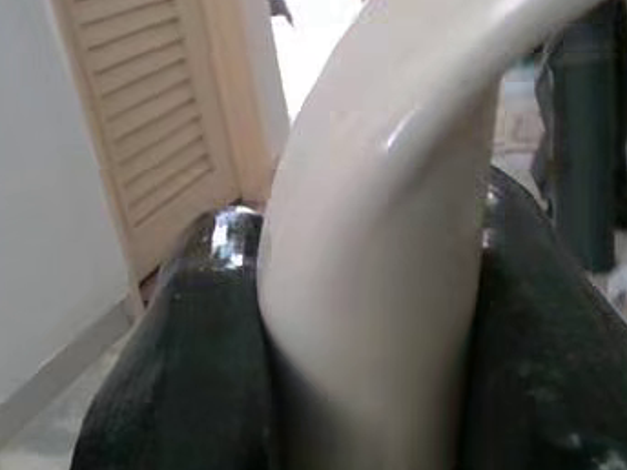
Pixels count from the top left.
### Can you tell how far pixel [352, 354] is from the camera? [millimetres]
64 mm

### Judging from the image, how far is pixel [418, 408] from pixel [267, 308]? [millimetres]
17 mm

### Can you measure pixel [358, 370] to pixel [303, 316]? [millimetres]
7 mm

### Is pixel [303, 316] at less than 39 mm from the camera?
no

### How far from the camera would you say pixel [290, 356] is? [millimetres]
66 mm

